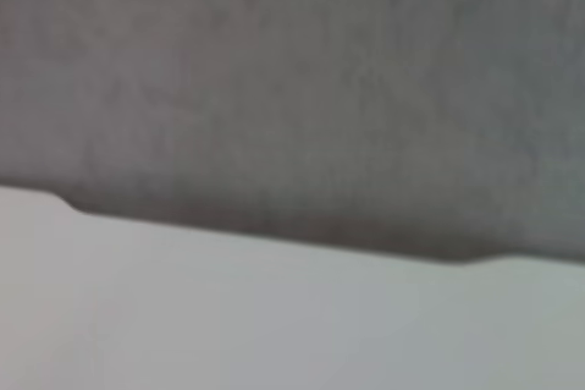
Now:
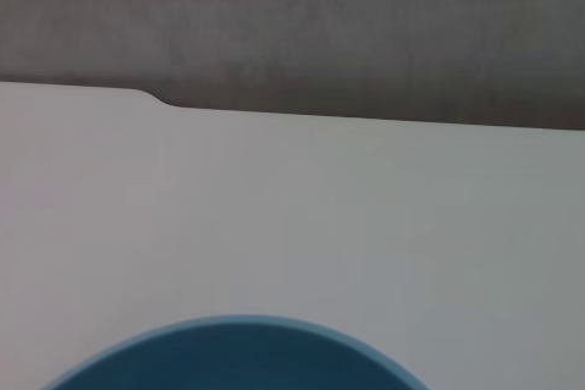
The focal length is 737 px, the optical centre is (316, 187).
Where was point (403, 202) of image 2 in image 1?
[283, 323]
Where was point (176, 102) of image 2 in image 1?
[86, 205]
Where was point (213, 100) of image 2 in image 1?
[121, 207]
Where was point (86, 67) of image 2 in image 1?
[0, 166]
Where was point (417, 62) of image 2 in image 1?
[309, 190]
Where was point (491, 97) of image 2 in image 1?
[372, 226]
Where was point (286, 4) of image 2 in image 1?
[195, 129]
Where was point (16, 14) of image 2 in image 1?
out of view
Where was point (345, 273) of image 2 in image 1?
out of view
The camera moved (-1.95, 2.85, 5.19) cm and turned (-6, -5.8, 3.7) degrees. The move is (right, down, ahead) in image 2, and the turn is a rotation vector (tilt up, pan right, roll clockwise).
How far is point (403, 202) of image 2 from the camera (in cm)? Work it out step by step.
Match in image 1: (283, 323)
Lens distortion: small
With the camera's turn undone = (283, 323) rotated by (6, 5.8, -3.7) degrees = (364, 244)
Parallax in y = 244 − 202 = 42 px
Pixels from centre = 244 − 187 = 57 px
Depth = (focal length × move down − pixels from centre × move ahead) ÷ parallax = (737 × 2.85 − 57 × 5.19) ÷ 42 = (2100.45 − 295.83) ÷ 42 = 1804.62 ÷ 42 = 43.0 cm
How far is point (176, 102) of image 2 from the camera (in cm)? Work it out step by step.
Match in image 1: (86, 205)
Lens distortion: small
With the camera's turn undone = (86, 205) rotated by (6, 5.8, -3.7) degrees = (164, 140)
Parallax in y = 140 − 102 = 38 px
Pixels from centre = 140 − 187 = -47 px
Depth = (focal length × move down − pixels from centre × move ahead) ÷ parallax = (737 × 2.85 − (-47) × 5.19) ÷ 38 = (2100.45 − (-243.93)) ÷ 38 = 2344.38 ÷ 38 = 61.7 cm
